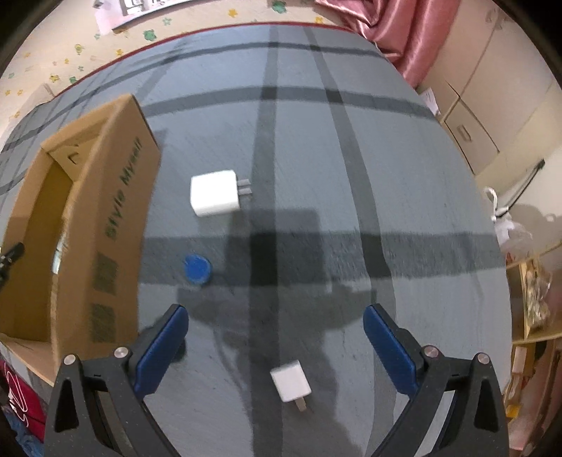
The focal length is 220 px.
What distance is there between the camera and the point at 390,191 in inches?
9.43

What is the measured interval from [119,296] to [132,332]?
4.0 centimetres

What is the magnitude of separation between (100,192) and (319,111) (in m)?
0.321

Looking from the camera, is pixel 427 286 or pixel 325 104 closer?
pixel 427 286

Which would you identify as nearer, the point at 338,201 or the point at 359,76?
the point at 338,201

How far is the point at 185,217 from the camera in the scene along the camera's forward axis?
0.229 metres

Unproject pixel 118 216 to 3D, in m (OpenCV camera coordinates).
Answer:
(-0.157, -0.028, 0.171)

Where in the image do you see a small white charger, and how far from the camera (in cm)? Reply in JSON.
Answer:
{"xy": [291, 380], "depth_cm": 15.4}

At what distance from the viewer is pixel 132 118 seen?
6.89 inches

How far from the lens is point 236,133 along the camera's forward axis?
276 mm

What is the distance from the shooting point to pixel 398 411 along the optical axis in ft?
0.485

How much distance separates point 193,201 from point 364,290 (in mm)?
198

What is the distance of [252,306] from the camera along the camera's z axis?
194 mm

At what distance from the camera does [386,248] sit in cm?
21.3

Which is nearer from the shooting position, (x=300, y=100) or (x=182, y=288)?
(x=182, y=288)

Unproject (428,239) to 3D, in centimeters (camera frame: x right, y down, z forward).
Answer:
(18.3, -0.6, 21.5)

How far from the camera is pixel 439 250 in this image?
0.687 feet

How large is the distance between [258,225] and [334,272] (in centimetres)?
9.1
